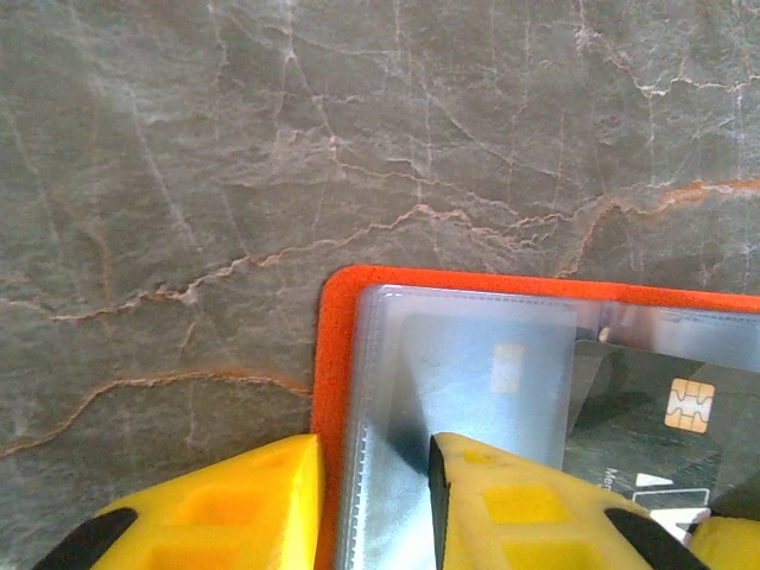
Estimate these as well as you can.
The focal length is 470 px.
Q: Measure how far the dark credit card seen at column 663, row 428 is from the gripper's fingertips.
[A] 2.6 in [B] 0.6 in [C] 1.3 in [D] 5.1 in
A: [A] 2.6 in
